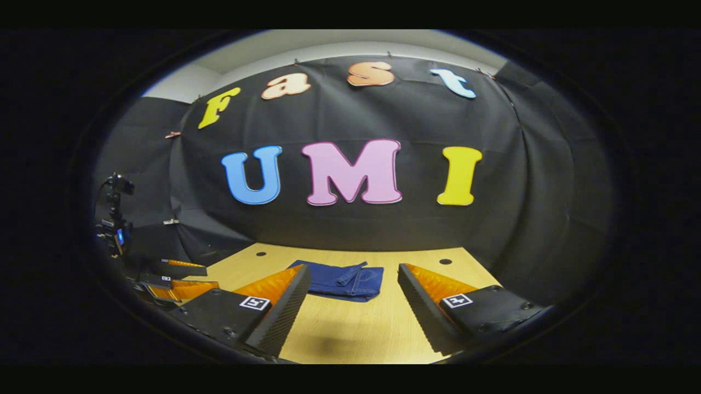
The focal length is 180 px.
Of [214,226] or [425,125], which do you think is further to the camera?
[214,226]

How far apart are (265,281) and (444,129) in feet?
2.15

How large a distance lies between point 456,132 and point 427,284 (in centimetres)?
61.1

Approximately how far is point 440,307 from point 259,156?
73.8cm

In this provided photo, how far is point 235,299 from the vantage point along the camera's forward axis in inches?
2.53

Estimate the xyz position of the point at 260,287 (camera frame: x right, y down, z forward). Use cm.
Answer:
(-6.2, 6.6, 9.4)

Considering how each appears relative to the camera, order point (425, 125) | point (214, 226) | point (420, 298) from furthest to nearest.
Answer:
1. point (214, 226)
2. point (425, 125)
3. point (420, 298)

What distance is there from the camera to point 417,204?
1.988 ft

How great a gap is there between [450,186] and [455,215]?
0.455 feet

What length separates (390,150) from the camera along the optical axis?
0.55m

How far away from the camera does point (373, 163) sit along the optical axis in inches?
22.47

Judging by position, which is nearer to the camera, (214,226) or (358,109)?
(358,109)

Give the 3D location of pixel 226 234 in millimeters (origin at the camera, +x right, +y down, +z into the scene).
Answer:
(-706, 212, 787)

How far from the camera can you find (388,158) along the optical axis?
1.830 ft

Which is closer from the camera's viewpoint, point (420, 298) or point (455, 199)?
point (420, 298)

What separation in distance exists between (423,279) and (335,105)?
2.021 ft

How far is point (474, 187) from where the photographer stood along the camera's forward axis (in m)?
0.54

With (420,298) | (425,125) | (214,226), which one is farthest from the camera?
(214,226)

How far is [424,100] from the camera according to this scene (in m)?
0.48

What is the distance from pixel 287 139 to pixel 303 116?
11.4 centimetres

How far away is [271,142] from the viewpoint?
0.59m

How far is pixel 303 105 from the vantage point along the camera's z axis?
1.756ft

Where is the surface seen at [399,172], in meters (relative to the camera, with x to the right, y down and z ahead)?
(0.163, -0.113, 0.573)
